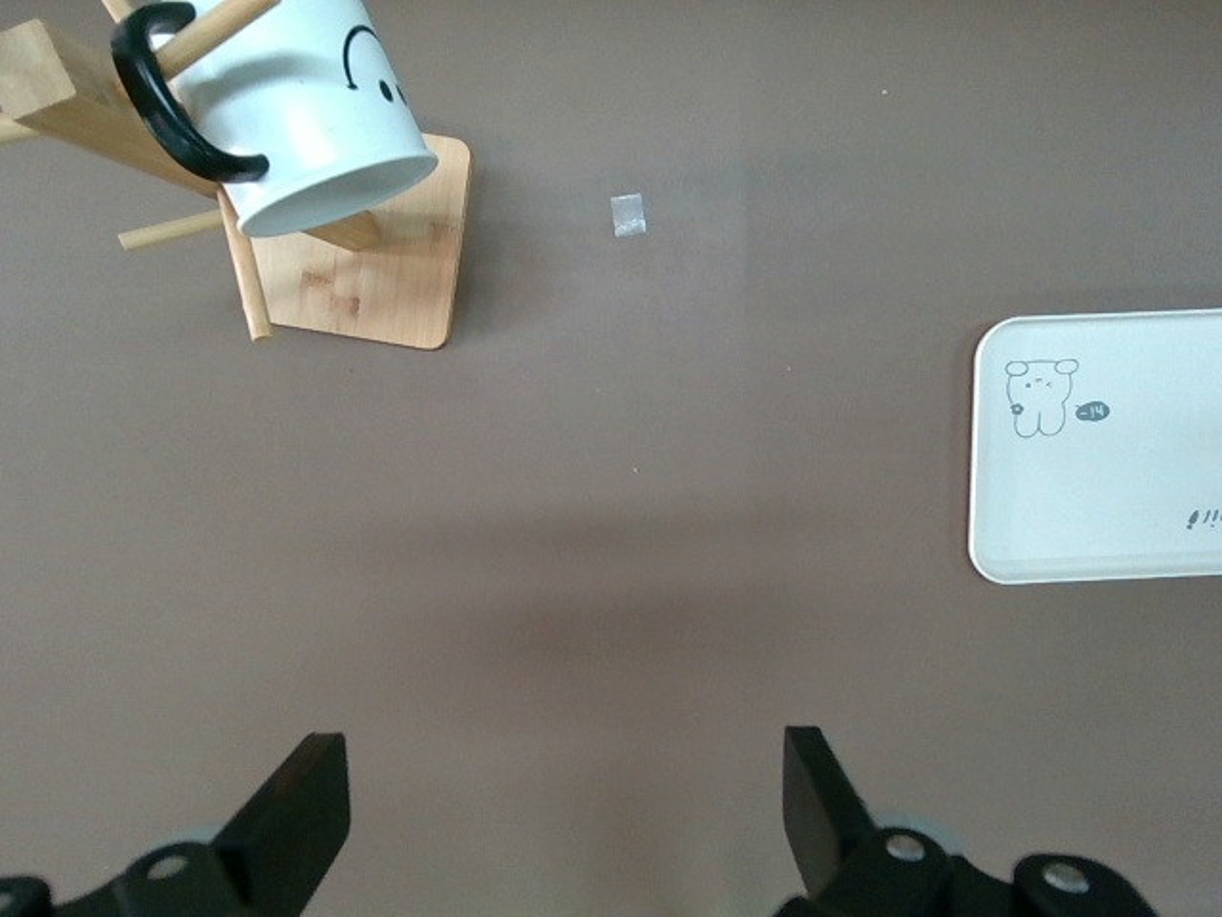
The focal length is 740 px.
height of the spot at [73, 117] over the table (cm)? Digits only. 32.2
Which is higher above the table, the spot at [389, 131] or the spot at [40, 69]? spot at [40, 69]
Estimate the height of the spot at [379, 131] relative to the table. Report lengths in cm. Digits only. 27.2
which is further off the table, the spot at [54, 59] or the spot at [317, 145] spot at [54, 59]
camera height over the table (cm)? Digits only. 59.9
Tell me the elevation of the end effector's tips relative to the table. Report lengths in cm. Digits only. 44.5
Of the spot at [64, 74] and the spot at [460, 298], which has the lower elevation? spot at [460, 298]
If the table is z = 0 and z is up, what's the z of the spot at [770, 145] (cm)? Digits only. 0.0
